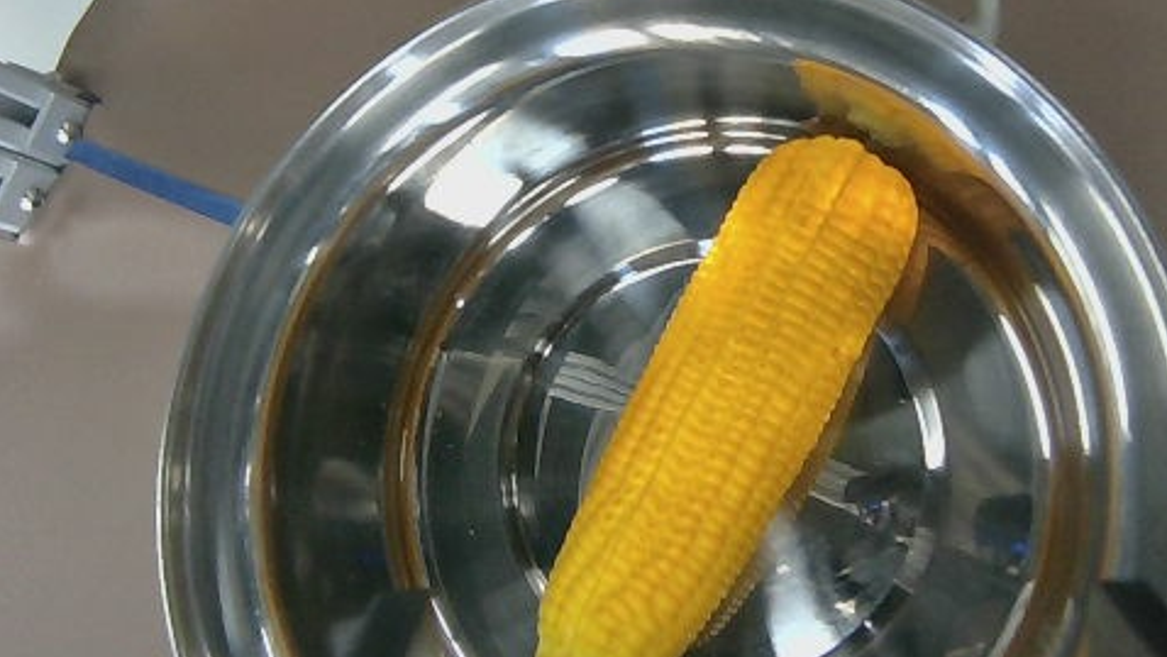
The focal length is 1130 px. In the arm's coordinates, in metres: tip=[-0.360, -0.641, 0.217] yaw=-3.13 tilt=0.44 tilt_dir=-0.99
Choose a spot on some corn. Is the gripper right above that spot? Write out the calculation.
Corn: at (726, 413)
Spot straight below the gripper: (859, 563)
Gap right in the image ~ -0.028 m
Gap up in the image ~ 0.038 m
Image right, in the arm's axes = (cos(yaw), sin(yaw)) = (cos(-3.13), sin(-3.13)) = (-1.000, -0.012)
Image up, in the arm's axes = (-sin(yaw), cos(yaw)) = (0.012, -1.000)
Move = gap right * image right + gap up * image up = -0.028 * (-1.000, -0.012) + 0.038 * (0.012, -1.000) = (0.028, -0.038) m
Goal = tip + move = (-0.360, -0.641) + (0.028, -0.038) = (-0.332, -0.679) m
Length of the move = sqrt(0.028**2 + (-0.038)**2) = 0.047 m
Lined up (within 0.02 m)? 0.047 >= 0.02, so no
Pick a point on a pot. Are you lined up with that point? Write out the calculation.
Pot: at (440, 299)
Spot straight below the gripper: (859, 563)
Gap right in the image ~ -0.119 m
Gap up in the image ~ 0.076 m
Image right, in the arm's axes = (cos(yaw), sin(yaw)) = (cos(-3.13), sin(-3.13)) = (-1.000, -0.012)
Image up, in the arm's axes = (-sin(yaw), cos(yaw)) = (0.012, -1.000)
Move = gap right * image right + gap up * image up = -0.119 * (-1.000, -0.012) + 0.076 * (0.012, -1.000) = (0.120, -0.075) m
Goal = tip + move = (-0.360, -0.641) + (0.120, -0.075) = (-0.240, -0.716) m
Length of the move = sqrt(0.120**2 + (-0.075)**2) = 0.142 m
Lined up (within 0.02 m)? 0.142 >= 0.02, so no
